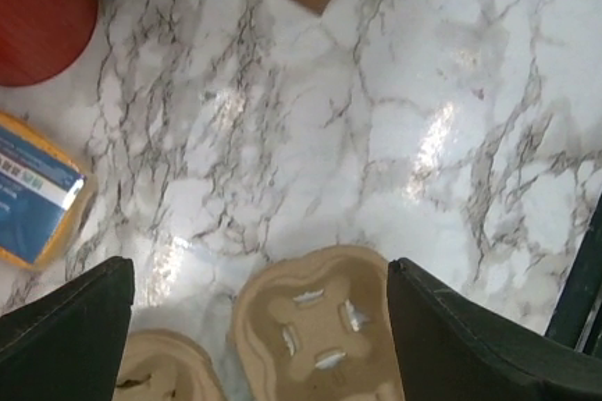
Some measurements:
Am I, at my fingertips, closer than 0.1 m to the brown pulp cup carrier at (310, 320)? True or false?
False.

